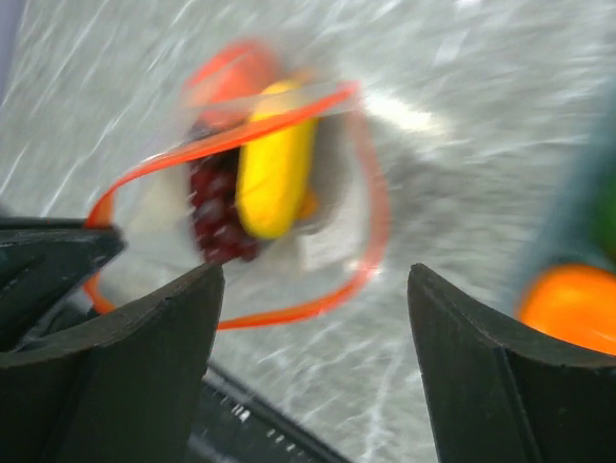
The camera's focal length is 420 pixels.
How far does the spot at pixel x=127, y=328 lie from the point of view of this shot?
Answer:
8.9 cm from the camera.
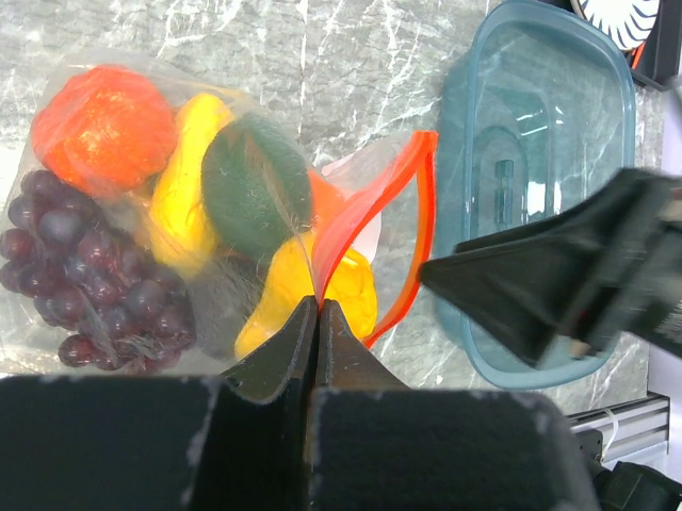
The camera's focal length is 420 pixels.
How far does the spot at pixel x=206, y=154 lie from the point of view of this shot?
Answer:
23.0 cm from the camera.
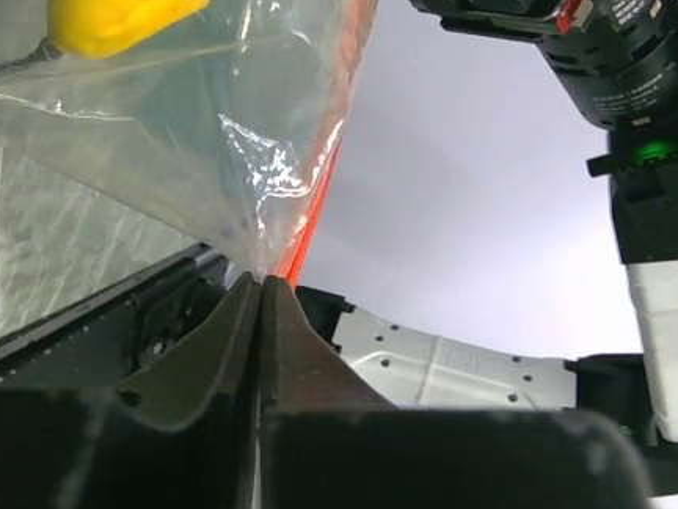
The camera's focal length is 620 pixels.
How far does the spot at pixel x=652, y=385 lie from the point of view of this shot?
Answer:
42.5 cm from the camera.
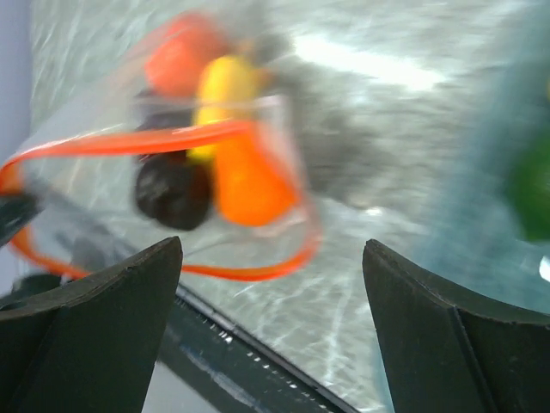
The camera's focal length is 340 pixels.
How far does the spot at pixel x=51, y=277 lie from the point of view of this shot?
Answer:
42.0 cm from the camera.
